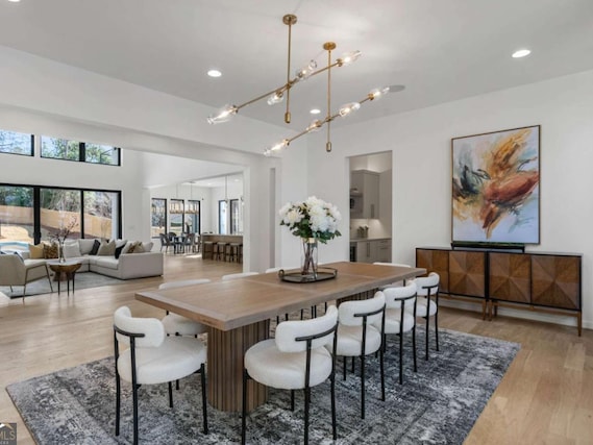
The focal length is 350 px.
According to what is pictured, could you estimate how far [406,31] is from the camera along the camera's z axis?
10.8ft

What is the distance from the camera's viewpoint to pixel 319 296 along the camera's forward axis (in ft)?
8.05

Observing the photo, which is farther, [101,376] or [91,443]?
[101,376]

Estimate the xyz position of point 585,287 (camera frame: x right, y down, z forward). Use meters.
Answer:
(3.49, 0.78, 4.38)

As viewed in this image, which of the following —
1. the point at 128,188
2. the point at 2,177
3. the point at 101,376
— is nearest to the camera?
the point at 101,376

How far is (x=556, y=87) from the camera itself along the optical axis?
4.50m

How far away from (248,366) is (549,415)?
210cm

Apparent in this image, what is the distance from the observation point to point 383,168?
30.1ft

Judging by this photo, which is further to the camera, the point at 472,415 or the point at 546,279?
the point at 546,279

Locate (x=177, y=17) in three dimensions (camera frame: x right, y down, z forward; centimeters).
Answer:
(-103, -178, 299)

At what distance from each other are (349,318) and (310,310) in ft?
8.88

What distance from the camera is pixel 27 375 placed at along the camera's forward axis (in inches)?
114

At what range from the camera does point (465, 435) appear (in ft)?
7.22

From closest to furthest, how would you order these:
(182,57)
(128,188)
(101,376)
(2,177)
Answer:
1. (101,376)
2. (182,57)
3. (2,177)
4. (128,188)

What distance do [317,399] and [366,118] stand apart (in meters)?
4.82

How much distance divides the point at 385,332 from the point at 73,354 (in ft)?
9.79

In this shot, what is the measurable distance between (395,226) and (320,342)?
4.27 meters

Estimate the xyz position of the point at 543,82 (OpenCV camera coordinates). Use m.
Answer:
(3.14, -1.78, 4.57)

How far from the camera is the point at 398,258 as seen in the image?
5.85 metres

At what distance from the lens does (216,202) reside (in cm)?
1722

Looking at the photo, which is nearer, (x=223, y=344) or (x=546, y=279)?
(x=223, y=344)

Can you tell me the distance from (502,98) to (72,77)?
17.9ft

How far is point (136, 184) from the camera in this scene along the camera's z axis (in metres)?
11.8
